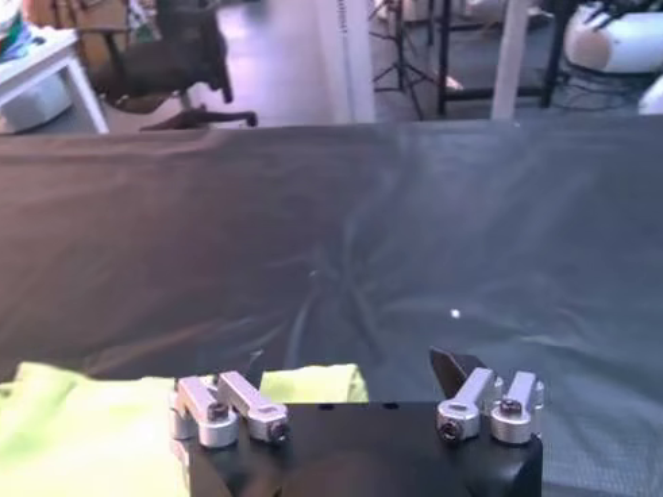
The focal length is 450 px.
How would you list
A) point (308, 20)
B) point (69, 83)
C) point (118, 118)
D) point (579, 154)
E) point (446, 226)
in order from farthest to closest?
point (308, 20) > point (118, 118) > point (69, 83) > point (579, 154) > point (446, 226)

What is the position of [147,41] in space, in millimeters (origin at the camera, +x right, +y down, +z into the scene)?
(-764, -860, 1840)

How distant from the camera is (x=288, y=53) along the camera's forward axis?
326.9 cm

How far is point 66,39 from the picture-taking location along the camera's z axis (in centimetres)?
109.6

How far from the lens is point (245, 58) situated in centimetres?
325.6

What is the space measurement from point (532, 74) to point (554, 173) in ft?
7.609

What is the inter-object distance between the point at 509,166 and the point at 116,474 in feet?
1.337

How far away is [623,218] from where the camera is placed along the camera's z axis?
36.6 cm

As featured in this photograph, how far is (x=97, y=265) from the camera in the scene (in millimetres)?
399

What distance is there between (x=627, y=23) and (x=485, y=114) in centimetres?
82.9

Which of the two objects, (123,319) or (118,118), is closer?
(123,319)

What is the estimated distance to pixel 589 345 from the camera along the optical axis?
0.283 m

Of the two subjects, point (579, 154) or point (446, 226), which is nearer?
point (446, 226)

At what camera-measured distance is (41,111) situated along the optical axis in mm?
2545

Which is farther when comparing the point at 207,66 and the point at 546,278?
the point at 207,66

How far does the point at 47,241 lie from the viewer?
43.5cm

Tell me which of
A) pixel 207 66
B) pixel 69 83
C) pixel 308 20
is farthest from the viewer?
pixel 308 20

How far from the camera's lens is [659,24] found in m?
2.148

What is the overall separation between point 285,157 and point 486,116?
6.175ft

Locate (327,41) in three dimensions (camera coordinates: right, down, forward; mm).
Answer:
(-11, -500, 1077)

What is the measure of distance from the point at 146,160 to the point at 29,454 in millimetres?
373

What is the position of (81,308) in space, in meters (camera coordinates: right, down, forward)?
(-0.206, 0.049, 0.360)

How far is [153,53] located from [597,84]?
6.945 ft
